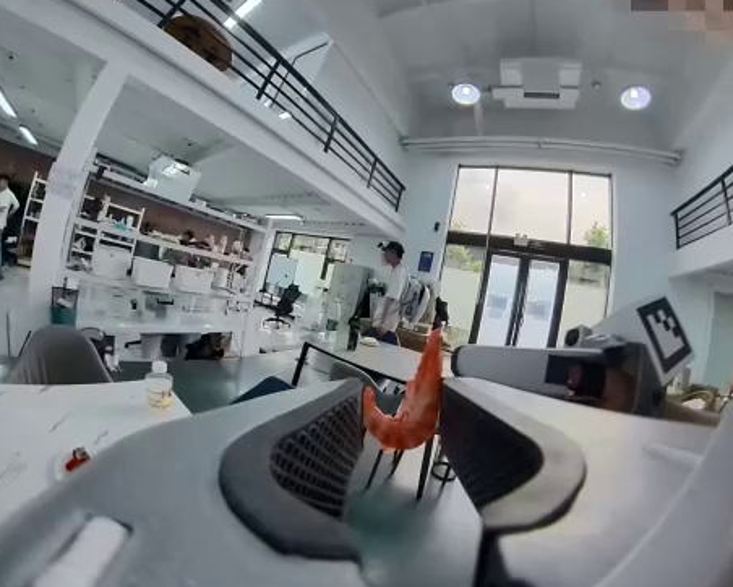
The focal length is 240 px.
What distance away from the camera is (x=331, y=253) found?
6525 mm

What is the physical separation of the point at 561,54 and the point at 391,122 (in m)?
3.626

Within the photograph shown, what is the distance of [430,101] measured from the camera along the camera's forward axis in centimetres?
439.9

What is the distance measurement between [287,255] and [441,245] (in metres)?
4.569

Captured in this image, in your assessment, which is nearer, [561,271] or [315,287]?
[561,271]

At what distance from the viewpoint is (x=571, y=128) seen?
3.277m

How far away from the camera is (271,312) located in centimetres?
652.3

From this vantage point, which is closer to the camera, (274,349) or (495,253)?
(274,349)

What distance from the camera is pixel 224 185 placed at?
4.277 meters

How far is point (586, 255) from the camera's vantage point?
366.4 cm

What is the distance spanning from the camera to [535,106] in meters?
3.139

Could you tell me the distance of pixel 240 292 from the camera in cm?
279.3

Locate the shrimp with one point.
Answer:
[404,407]

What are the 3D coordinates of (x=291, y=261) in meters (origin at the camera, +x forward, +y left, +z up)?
(6.718, 2.098, 0.847)

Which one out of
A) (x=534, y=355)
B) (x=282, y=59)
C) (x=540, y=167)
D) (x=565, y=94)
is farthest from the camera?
(x=540, y=167)

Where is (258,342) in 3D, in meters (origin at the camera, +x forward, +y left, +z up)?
(3.960, 1.770, -0.827)

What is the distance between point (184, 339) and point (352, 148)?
3.749 meters

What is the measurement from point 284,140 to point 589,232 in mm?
5622
